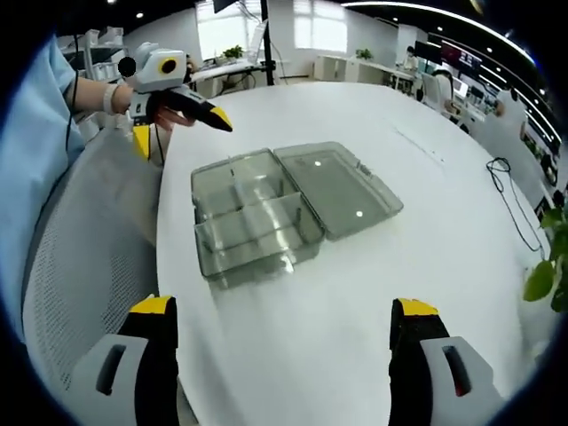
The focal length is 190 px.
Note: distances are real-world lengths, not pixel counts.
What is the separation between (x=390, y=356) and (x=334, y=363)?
5.8 cm

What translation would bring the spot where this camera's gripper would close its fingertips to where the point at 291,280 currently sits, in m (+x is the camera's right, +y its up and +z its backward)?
(0.003, -0.004, -0.058)

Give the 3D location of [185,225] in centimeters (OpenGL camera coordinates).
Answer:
(-13.5, -1.2, -23.1)

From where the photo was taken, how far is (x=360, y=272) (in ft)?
0.606

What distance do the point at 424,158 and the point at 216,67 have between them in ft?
10.144

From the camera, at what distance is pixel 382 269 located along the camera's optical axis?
0.604 ft

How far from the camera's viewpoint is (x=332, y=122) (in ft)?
1.339

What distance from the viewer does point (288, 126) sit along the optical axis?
396 mm

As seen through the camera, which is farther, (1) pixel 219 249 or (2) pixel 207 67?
(2) pixel 207 67

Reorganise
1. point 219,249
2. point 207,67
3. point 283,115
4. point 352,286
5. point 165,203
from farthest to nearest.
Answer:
1. point 207,67
2. point 283,115
3. point 165,203
4. point 219,249
5. point 352,286

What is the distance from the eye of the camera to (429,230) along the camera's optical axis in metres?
0.210

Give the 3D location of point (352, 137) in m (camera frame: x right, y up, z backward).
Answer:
(0.148, 0.173, -0.363)

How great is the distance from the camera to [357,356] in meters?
0.130

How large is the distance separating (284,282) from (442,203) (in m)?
0.293

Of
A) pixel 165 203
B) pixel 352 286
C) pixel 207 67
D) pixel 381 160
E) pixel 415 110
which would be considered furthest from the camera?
pixel 207 67

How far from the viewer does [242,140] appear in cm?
36.3

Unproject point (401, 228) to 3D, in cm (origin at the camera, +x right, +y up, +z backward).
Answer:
(15.6, -1.6, -21.5)

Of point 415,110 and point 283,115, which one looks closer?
point 283,115

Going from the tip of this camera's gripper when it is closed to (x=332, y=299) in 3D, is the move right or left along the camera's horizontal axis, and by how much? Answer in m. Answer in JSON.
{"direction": "right", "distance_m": 0.043}

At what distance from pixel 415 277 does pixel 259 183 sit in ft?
0.810

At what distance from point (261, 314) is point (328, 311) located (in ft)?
0.214

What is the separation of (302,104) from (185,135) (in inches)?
13.98

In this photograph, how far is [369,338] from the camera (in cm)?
14.0

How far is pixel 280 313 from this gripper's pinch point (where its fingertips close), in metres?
0.049

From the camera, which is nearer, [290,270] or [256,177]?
[290,270]

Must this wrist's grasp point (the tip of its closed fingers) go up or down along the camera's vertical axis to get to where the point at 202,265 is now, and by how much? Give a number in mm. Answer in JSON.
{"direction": "up", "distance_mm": 20}

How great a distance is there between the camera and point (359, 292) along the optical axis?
0.171 metres
